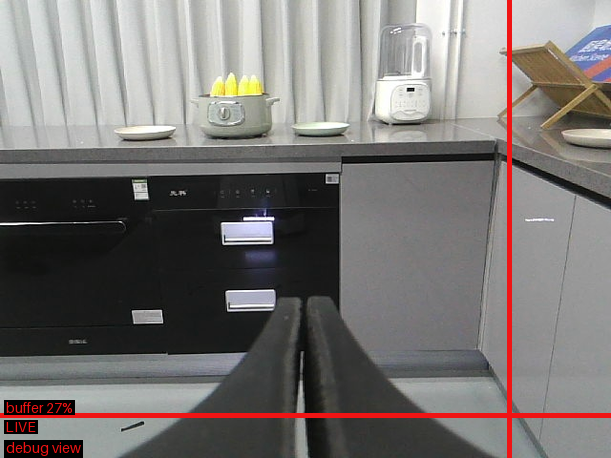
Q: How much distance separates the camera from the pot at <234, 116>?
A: About 1.48 metres.
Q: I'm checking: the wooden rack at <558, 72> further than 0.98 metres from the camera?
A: Yes.
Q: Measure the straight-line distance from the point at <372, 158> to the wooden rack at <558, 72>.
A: About 0.71 metres.
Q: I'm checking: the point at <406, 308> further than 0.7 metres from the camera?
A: Yes.
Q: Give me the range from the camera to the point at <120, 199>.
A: About 1.46 metres.
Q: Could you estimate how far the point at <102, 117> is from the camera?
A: About 2.02 metres.
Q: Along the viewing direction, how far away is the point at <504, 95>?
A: About 1.97 metres.
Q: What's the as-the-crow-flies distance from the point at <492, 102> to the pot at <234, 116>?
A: About 1.13 metres.
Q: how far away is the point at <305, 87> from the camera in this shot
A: About 1.98 metres.
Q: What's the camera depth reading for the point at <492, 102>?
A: About 1.97 metres.
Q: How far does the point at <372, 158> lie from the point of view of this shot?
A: About 1.42 metres.
